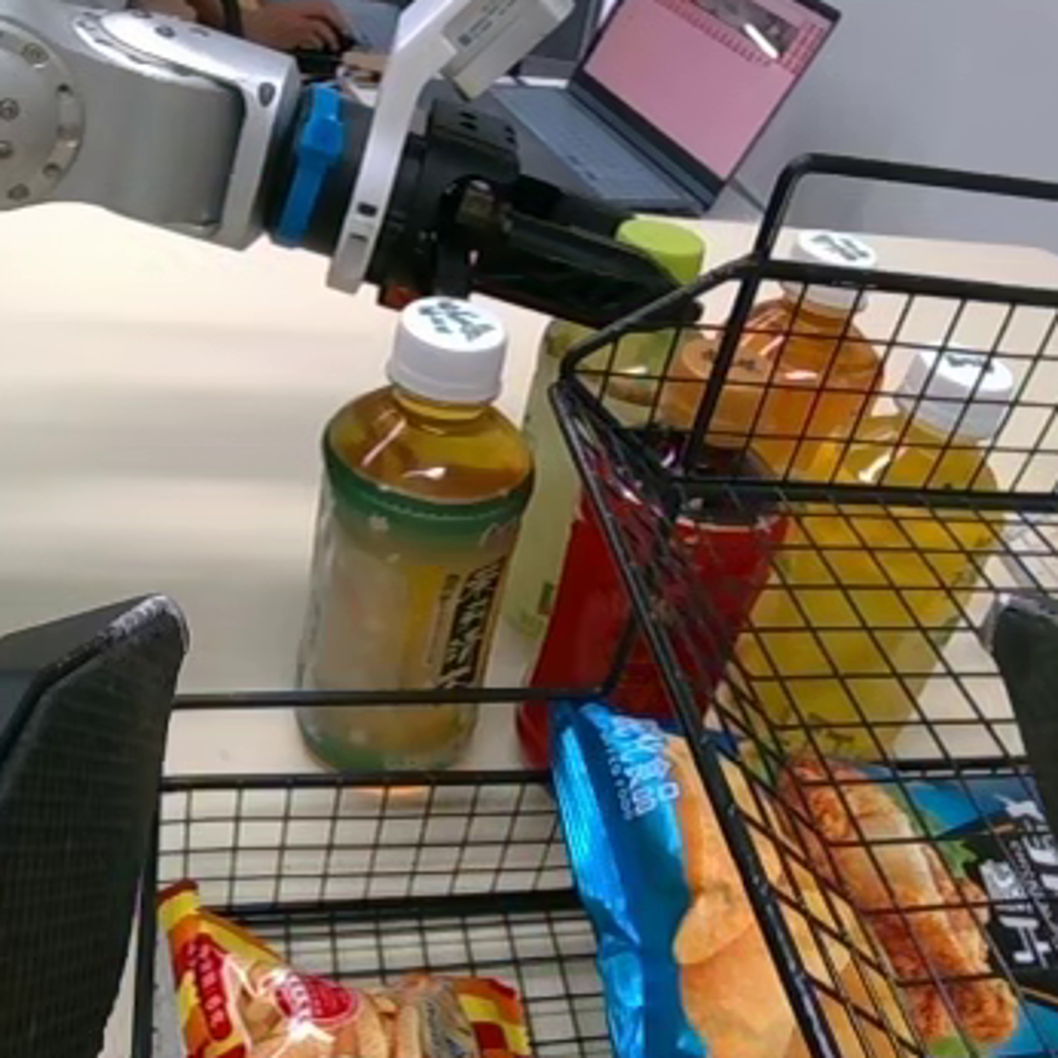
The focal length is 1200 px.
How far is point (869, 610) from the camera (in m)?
0.352
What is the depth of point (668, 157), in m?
1.234
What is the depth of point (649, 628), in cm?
18.6
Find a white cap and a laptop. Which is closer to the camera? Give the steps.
White cap: at (447, 356), depth ≈ 29.6 cm
Laptop: at (704, 44), depth ≈ 122.7 cm
Comparison: 29.6 < 122.7
Answer: white cap
